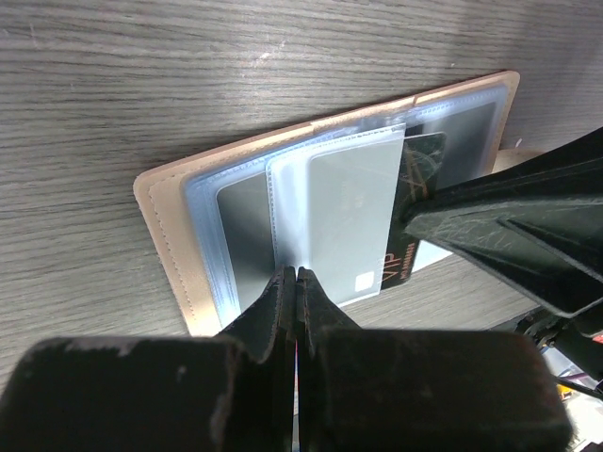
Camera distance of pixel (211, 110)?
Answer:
10.7 centimeters
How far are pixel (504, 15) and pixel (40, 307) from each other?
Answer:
19.2 centimeters
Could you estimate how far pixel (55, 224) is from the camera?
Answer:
10.3 centimeters
